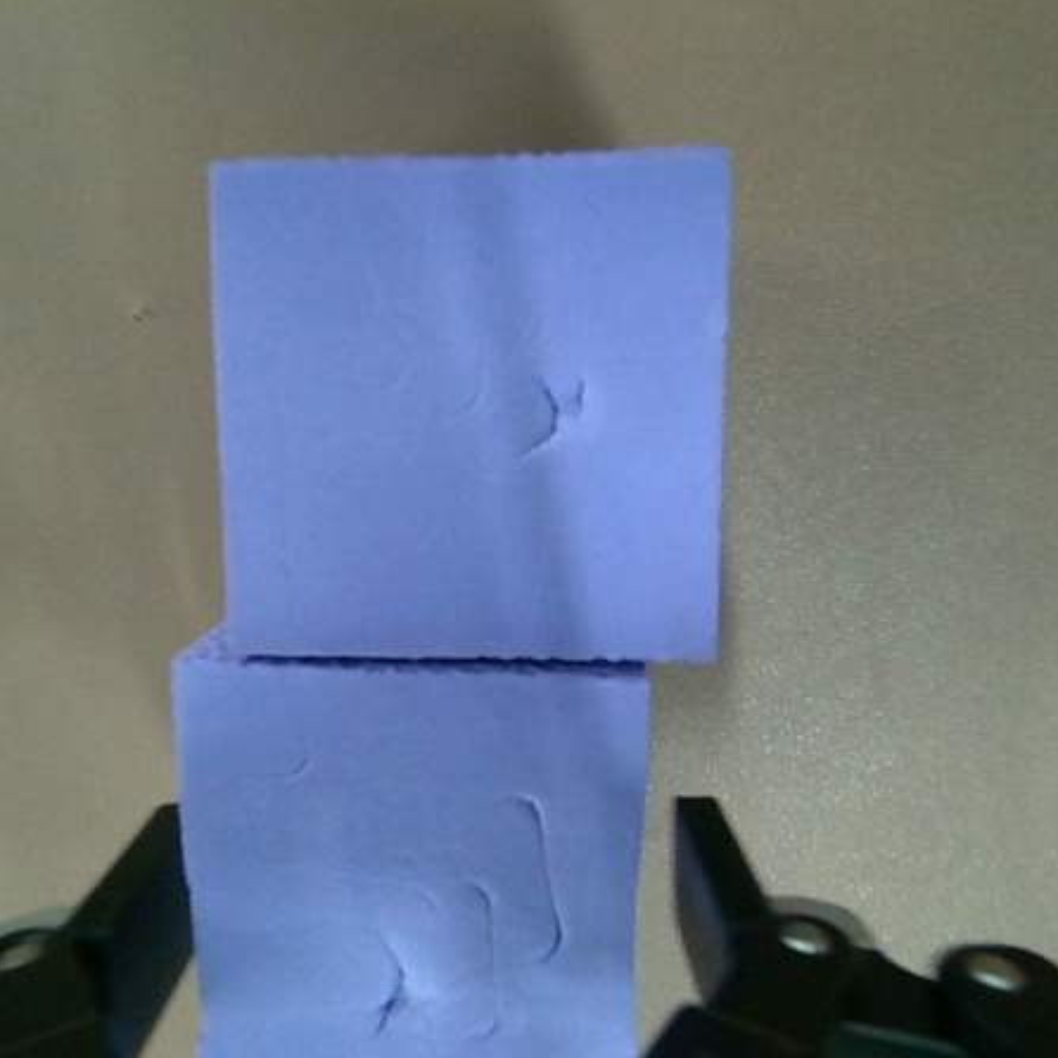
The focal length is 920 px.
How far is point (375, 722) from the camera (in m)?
0.114
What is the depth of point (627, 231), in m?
0.104
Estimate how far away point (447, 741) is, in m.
0.114
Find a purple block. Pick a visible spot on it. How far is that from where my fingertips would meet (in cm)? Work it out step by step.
Where the fingertips would meet: pixel (438, 826), depth ≈ 16.4 cm
Purple block: pixel (470, 347), depth ≈ 10.7 cm
Ahead = object depth − fingertip depth = 10.7 − 16.4 = -5.7 cm
Right of the fingertips ≈ 0.7 cm
Down from the fingertips ≈ -7.7 cm
Straight-line distance = √(ahead² + right² + down²) = √((-5.7)² + 0.7² + (-7.7)²) = 9.6 cm
